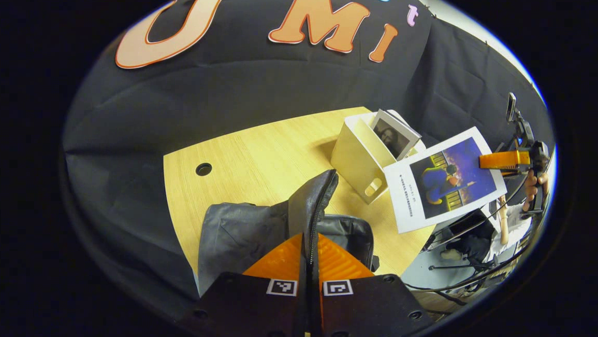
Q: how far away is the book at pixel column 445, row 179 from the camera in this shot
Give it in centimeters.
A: 24 cm
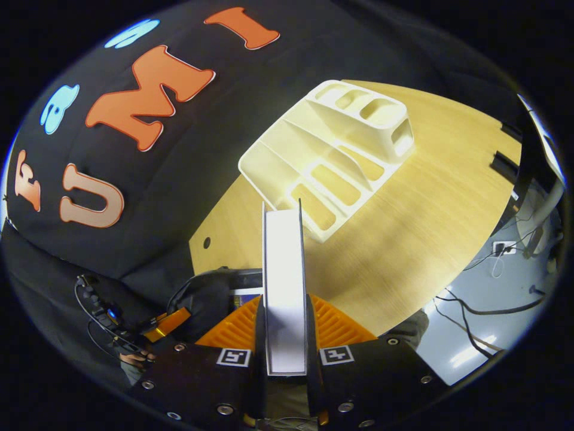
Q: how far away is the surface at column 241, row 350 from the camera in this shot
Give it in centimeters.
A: 6 cm
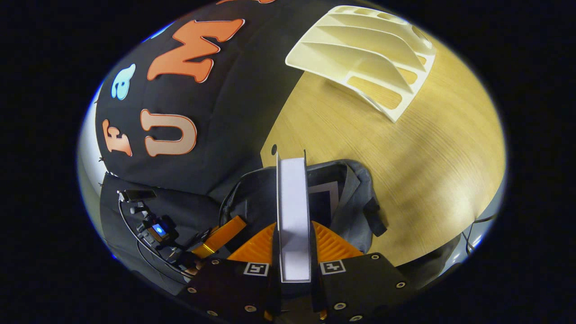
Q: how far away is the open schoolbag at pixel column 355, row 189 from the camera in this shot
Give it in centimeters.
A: 26 cm
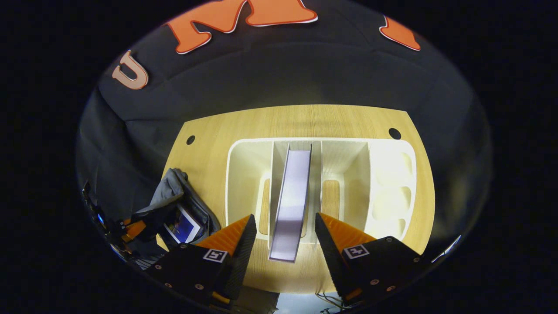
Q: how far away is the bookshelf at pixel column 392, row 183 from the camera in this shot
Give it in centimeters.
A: 18 cm
